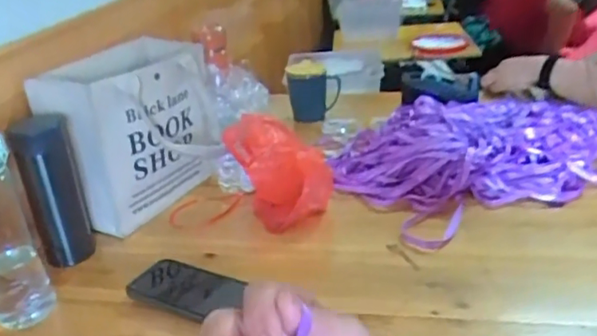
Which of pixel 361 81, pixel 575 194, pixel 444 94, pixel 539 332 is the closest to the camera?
pixel 539 332

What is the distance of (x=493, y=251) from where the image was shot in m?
0.720

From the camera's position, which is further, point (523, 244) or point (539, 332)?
point (523, 244)

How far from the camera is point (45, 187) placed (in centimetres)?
73.7

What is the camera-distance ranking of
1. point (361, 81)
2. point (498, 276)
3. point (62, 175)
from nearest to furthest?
point (498, 276) < point (62, 175) < point (361, 81)

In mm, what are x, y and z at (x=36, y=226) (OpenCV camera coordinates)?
(-345, 77, 743)

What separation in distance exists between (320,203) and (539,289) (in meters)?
0.298

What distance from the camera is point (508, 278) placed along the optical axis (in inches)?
26.72

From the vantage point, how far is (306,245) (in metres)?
0.753

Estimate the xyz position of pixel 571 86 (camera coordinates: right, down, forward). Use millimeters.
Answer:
(577, -172, 1236)

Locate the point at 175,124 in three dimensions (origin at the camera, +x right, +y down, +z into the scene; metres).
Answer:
(-0.184, -0.065, 0.854)

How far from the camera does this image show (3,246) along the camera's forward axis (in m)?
0.668

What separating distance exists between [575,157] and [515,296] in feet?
1.089

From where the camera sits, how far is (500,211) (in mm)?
801

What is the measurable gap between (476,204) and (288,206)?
26.5 cm

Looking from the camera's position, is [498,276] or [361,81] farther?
[361,81]

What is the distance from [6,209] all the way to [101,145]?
0.162 m

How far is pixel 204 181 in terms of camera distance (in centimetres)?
94.8

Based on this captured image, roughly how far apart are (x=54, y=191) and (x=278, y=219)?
0.997ft

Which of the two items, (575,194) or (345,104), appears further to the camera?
(345,104)

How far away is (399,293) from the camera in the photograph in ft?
2.171

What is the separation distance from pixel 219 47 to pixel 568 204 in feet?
2.246

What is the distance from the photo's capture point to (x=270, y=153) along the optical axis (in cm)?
80.1
